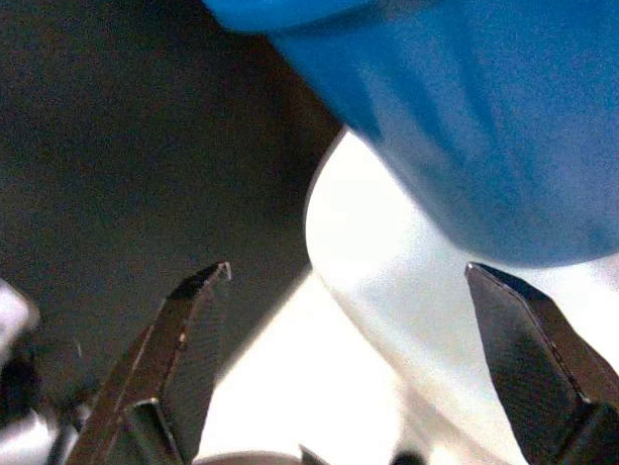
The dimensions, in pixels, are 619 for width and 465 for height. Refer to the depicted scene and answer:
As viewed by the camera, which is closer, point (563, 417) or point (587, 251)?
point (563, 417)

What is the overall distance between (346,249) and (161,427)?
0.382m

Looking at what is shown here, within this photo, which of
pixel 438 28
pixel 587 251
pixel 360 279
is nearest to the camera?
pixel 438 28

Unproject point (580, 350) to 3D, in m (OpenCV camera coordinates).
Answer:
(0.050, 0.022, 0.075)

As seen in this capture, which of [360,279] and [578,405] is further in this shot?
[360,279]

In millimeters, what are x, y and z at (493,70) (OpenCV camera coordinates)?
(68, -60, 149)

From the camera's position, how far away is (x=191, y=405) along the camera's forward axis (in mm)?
80

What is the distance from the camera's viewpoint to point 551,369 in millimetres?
75

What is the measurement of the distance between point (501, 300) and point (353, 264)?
33.3 cm

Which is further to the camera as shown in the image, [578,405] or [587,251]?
[587,251]

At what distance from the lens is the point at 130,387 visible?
0.069 m

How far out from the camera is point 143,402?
66 mm

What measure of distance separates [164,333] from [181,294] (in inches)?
0.50

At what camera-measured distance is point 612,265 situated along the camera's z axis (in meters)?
0.286

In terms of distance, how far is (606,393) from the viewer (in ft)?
0.220

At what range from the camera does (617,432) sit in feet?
0.218

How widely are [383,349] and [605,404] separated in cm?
31.2

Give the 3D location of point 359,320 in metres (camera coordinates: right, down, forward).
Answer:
(0.049, 0.084, 0.392)

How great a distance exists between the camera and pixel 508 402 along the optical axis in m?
0.092

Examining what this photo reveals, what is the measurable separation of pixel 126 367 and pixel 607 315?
309 millimetres

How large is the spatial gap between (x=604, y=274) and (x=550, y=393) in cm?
26.8

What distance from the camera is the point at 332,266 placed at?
0.447m

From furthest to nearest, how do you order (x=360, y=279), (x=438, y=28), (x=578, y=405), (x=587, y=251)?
1. (x=360, y=279)
2. (x=587, y=251)
3. (x=438, y=28)
4. (x=578, y=405)
